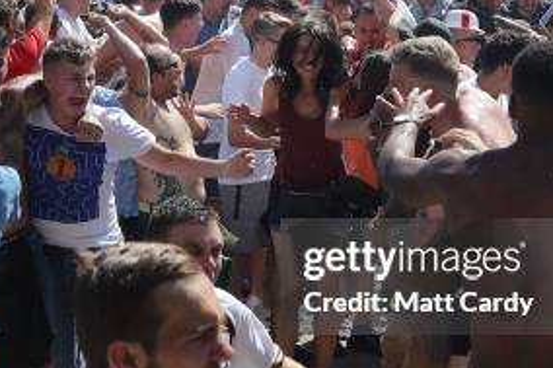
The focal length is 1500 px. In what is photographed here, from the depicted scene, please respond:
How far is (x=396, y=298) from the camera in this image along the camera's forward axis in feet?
18.4

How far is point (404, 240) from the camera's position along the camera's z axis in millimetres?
5699

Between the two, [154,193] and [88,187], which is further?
[154,193]

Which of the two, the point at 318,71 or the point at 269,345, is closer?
the point at 269,345

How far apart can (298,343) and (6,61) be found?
7.71 ft

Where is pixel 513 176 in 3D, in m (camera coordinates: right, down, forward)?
(0.59, -0.02, 3.81)

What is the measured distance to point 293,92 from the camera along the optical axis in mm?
6935

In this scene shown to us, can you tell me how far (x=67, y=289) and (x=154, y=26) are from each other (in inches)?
125

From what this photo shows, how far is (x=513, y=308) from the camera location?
3.81 metres

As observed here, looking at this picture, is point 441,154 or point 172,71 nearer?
point 441,154

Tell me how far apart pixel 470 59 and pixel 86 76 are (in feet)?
10.1

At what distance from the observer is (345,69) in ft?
23.1

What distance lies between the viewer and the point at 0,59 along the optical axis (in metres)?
5.90

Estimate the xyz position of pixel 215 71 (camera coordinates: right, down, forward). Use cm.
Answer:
(-37, -68, 905)

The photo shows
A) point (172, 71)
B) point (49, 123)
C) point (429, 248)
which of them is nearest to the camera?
point (429, 248)

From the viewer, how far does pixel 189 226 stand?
4092 millimetres

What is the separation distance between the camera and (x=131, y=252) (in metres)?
2.79

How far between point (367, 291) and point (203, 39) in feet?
11.1

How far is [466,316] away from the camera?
172 inches

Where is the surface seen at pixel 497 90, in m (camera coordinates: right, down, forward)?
(0.91, -0.39, 6.22)

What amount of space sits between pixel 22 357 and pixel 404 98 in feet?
6.03

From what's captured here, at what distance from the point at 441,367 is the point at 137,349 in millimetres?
2625

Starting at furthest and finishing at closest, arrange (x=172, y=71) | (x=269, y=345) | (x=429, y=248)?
(x=172, y=71) → (x=429, y=248) → (x=269, y=345)
